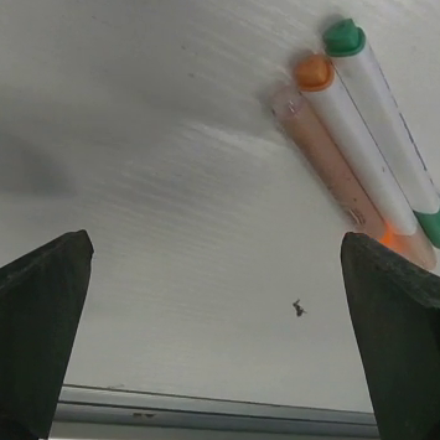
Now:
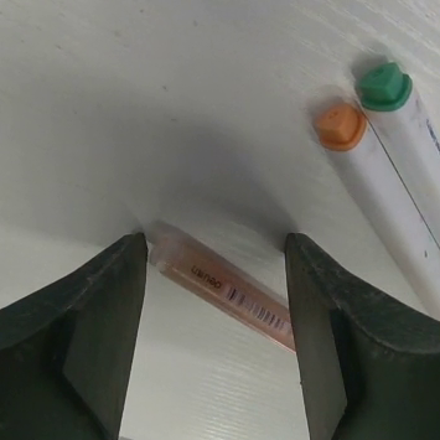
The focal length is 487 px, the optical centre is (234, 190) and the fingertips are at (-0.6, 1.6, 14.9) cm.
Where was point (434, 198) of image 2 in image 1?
[385, 124]
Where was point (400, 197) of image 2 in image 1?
[360, 125]
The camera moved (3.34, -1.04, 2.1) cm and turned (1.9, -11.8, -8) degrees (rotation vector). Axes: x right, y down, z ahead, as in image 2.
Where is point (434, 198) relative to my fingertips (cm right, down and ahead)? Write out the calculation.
In image 1: (385, 124)
Lens distortion: small
Without the rotation = (385, 124) rotated by (-1.9, 11.8, 8) degrees = (511, 166)
Disparity in x = 511 - 434 = 77 px
Pixels from centre = 511 - 234 = 277 px
Depth = (focal length · move right - pixels from centre · move ahead) / disparity = (487 · 3.34 - 277 · 2.1) / 77 = (1626.58 - 581.7) / 77 = 1044.88 / 77 = 13.6 cm
Right of the camera = (x - centre x) · depth / focal length = (434 - 234) · 13.6 / 487 = 5.6 cm
Down from the camera = (y - centre y) · depth / focal length = (198 - 190) · 13.6 / 487 = 0.2 cm
From the fingertips = (right, down, depth) - fingertips = (5.6, 0.2, 13.6) - (-0.6, 1.6, 14.9) = (6.2, -1.4, -1.3) cm
Between the fingers? no
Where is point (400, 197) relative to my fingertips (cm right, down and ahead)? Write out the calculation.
In image 1: (360, 125)
Lens distortion: small
Without the rotation = (360, 125) rotated by (-1.9, 11.8, 8) degrees = (481, 164)
Disparity in x = 481 - 400 = 81 px
Pixels from centre = 481 - 234 = 247 px
Depth = (focal length · move right - pixels from centre · move ahead) / disparity = (487 · 3.34 - 247 · 2.1) / 81 = (1626.58 - 518.7) / 81 = 1107.88 / 81 = 13.7 cm
Right of the camera = (x - centre x) · depth / focal length = (400 - 234) · 13.7 / 487 = 4.7 cm
Down from the camera = (y - centre y) · depth / focal length = (197 - 190) · 13.7 / 487 = 0.2 cm
From the fingertips = (right, down, depth) - fingertips = (4.7, 0.2, 13.7) - (-0.6, 1.6, 14.9) = (5.3, -1.4, -1.2) cm
Between the fingers? no
